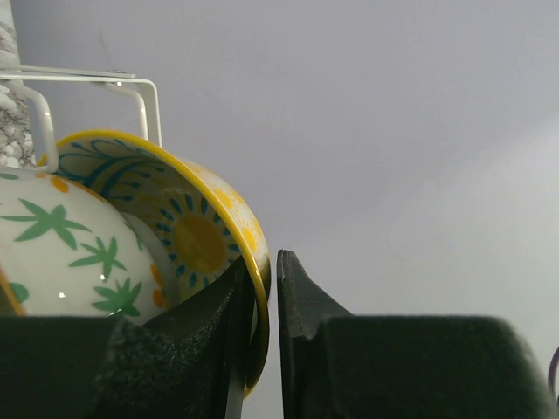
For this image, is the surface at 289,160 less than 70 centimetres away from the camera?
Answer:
yes
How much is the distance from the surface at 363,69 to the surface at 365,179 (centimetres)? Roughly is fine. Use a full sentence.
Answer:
From the surface at 363,69 to the surface at 365,179 it is 15 centimetres.
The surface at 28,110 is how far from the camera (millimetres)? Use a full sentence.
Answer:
The estimated depth of the surface at 28,110 from the camera is 394 millimetres.
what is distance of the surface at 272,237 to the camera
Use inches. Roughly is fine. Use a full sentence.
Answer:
The camera is separated from the surface at 272,237 by 20 inches.
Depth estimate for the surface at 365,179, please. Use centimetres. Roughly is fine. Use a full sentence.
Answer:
The surface at 365,179 sits 49 centimetres from the camera.
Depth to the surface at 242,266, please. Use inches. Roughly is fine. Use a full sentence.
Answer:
The surface at 242,266 lies at roughly 5 inches from the camera.
